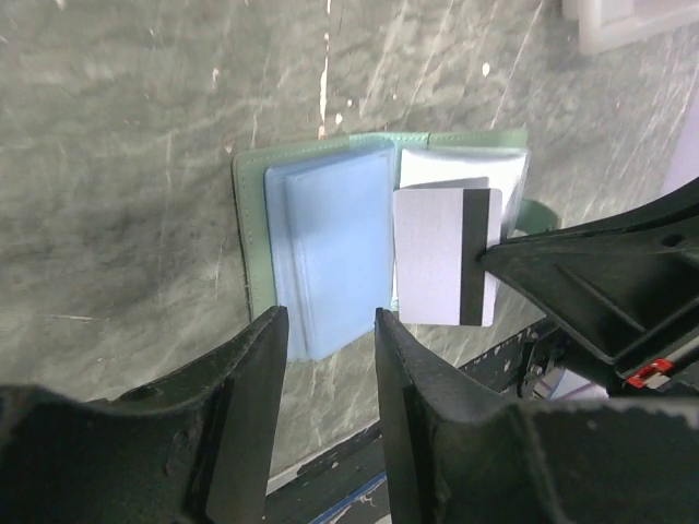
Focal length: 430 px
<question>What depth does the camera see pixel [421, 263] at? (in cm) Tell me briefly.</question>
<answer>Around 23.6 centimeters.</answer>
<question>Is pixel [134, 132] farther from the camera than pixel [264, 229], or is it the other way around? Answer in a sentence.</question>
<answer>That would be pixel [264, 229].</answer>
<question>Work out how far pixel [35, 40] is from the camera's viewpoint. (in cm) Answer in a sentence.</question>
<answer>Pixel [35, 40] sits about 11.5 centimeters away.</answer>
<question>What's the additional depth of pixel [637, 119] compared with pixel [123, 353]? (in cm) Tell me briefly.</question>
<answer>Around 27.2 centimeters, I think.</answer>
